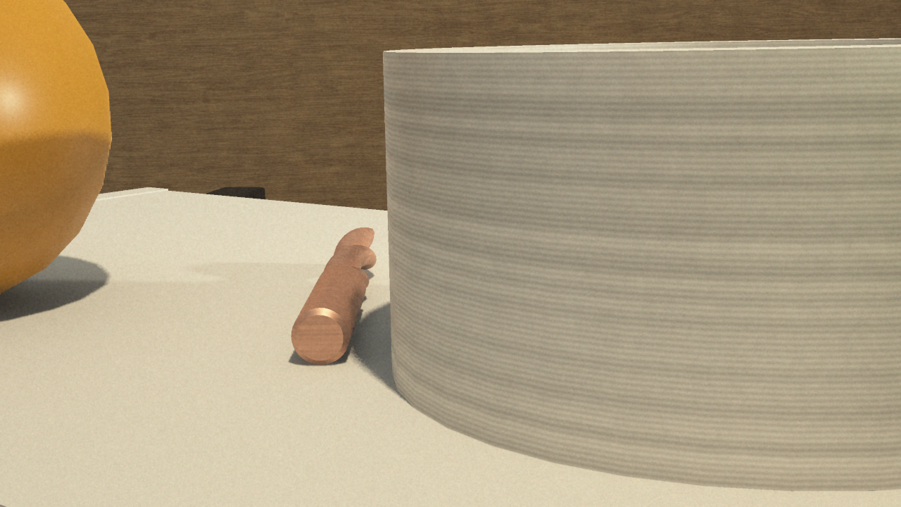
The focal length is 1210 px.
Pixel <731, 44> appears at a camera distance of 21.3 cm.
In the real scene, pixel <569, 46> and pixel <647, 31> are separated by 366.5 cm, point to point.
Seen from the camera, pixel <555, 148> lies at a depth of 13.6 cm.
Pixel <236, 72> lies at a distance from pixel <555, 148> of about 361.0 cm.
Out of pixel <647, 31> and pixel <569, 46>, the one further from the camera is pixel <647, 31>.
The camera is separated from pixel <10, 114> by 20.5 cm.
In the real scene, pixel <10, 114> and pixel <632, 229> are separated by 12.1 cm, point to point.
